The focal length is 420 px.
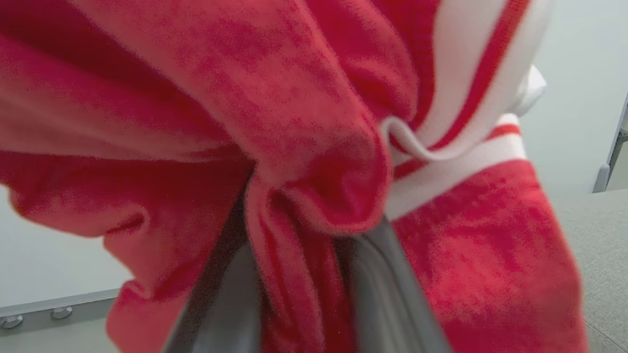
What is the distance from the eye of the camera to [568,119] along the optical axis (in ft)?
4.02

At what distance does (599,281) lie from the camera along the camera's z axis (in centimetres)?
53.0

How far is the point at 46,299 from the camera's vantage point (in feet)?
2.49

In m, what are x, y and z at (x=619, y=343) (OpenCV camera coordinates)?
(0.327, 0.178, 0.463)

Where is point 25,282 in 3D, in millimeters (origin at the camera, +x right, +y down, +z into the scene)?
(-521, 194, 731)

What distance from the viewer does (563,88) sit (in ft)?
3.83

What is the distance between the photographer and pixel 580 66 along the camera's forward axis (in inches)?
45.84

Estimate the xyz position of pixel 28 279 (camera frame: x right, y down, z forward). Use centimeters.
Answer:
(-51.5, 18.7, 73.1)

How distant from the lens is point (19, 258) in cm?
70.8

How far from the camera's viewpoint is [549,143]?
123.0 centimetres

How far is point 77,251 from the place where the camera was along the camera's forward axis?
0.75 m

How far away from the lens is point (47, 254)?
72.8 cm
